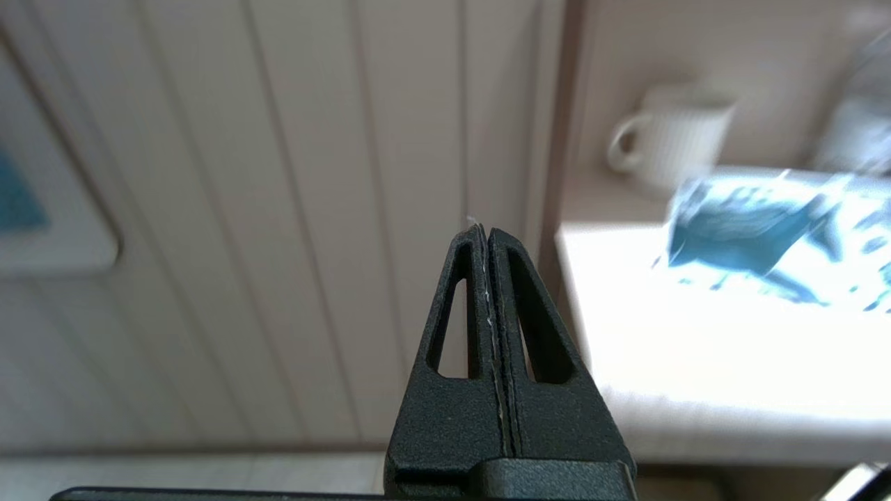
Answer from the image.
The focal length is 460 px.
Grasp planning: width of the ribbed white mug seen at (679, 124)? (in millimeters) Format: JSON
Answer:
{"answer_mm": 107}
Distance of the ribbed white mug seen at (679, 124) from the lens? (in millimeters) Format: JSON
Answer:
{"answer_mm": 469}
